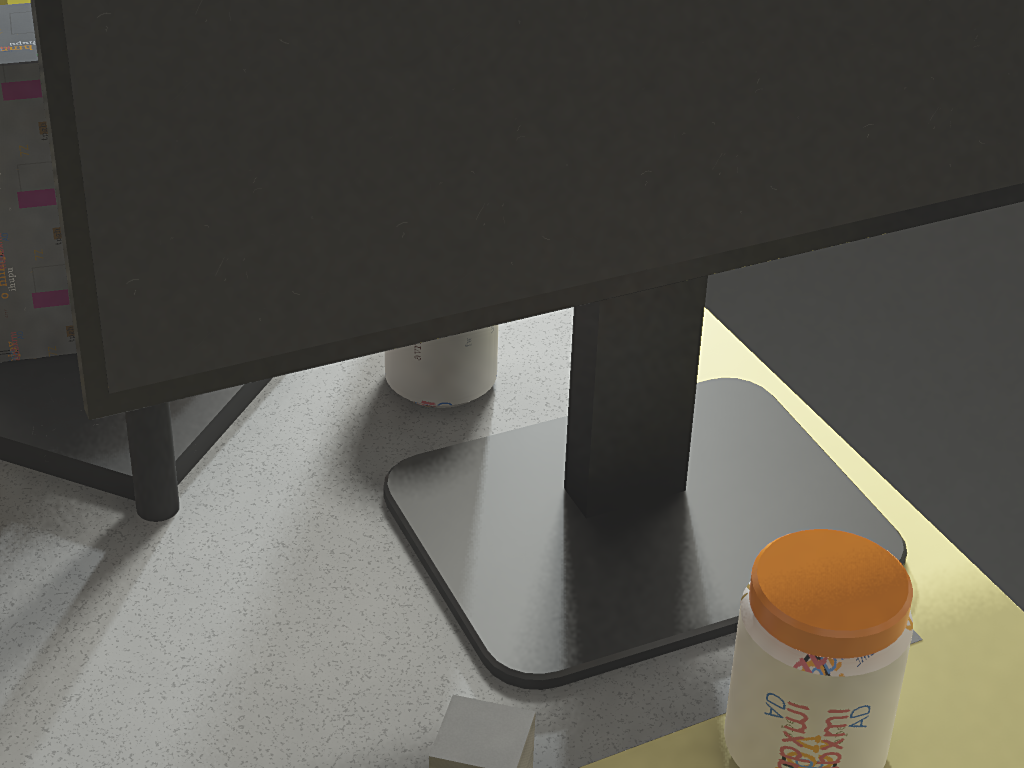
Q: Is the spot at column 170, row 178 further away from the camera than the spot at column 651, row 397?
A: No.
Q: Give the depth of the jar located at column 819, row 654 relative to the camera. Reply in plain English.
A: The scene depth at the jar located at column 819, row 654 is 29.7 inches.
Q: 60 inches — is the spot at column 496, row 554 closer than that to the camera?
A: Yes.
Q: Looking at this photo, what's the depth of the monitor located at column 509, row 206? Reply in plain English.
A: The monitor located at column 509, row 206 lies at roughly 31.3 inches from the camera.
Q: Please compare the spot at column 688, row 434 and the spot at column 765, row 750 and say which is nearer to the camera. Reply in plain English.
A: Between the spot at column 688, row 434 and the spot at column 765, row 750, the one closer to the camera is the spot at column 765, row 750.
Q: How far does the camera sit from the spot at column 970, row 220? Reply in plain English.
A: The estimated depth of the spot at column 970, row 220 from the camera is 101.7 inches.
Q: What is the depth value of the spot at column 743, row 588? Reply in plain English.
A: The camera is separated from the spot at column 743, row 588 by 35.3 inches.
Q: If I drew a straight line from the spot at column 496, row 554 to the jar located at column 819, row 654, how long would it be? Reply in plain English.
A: The straight-line distance between the spot at column 496, row 554 and the jar located at column 819, row 654 is 8.0 inches.
